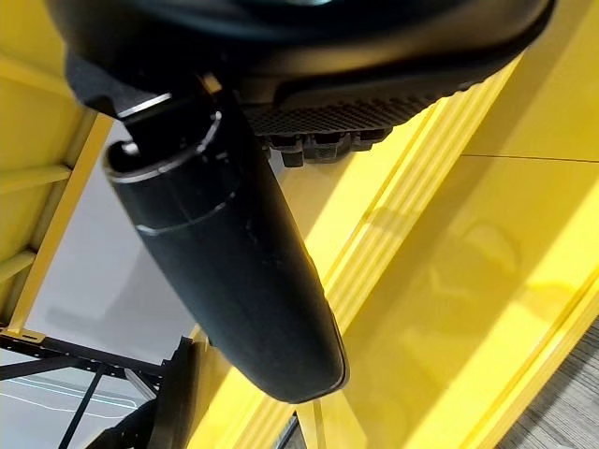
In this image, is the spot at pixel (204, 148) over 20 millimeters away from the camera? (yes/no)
yes
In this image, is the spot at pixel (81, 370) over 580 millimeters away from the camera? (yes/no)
yes
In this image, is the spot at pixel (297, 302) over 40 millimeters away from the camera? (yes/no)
yes
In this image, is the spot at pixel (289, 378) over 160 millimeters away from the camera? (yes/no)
no
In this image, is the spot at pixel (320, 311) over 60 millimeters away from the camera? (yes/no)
yes
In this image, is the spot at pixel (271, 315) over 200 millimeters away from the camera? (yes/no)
no
